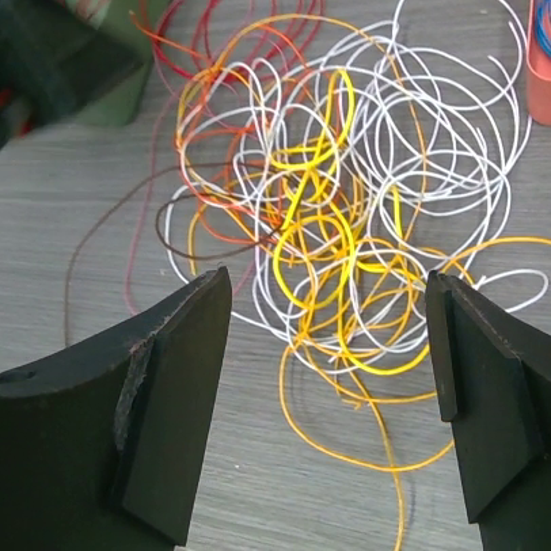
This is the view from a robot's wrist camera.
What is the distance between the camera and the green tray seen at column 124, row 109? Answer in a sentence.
The green tray seen at column 124, row 109 sits 419 millimeters from the camera.
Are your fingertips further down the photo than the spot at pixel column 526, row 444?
No.
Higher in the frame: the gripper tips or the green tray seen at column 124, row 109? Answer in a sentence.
The green tray seen at column 124, row 109 is higher in the frame.
